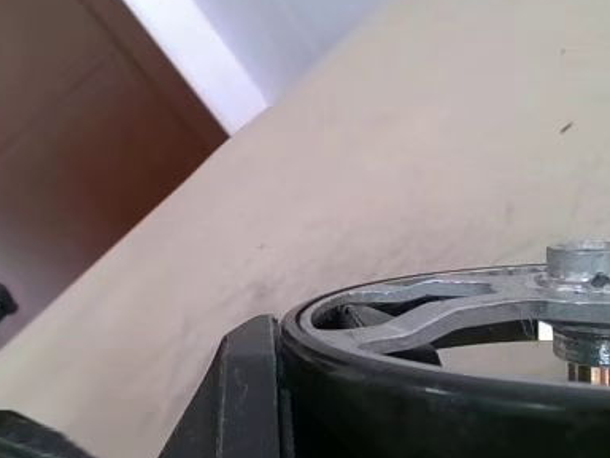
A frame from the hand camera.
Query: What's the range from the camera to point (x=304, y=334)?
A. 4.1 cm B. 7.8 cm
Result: B. 7.8 cm
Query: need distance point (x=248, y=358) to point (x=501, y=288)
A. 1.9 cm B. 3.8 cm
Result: B. 3.8 cm
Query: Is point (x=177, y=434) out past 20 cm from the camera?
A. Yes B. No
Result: B. No
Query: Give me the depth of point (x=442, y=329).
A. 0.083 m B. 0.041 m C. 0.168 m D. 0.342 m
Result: A. 0.083 m
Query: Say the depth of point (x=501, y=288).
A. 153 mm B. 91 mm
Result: B. 91 mm
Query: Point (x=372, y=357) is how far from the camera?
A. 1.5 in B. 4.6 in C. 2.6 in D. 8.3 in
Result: C. 2.6 in
